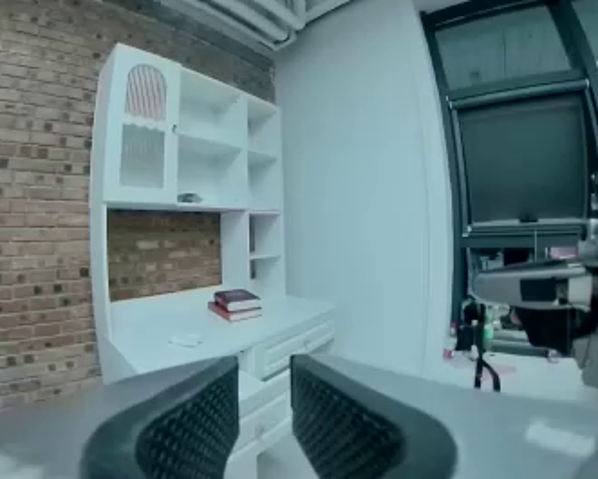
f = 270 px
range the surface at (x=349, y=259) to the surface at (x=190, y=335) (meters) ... 1.0
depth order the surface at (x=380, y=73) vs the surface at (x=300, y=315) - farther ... surface at (x=380, y=73)
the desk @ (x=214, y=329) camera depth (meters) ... 1.0
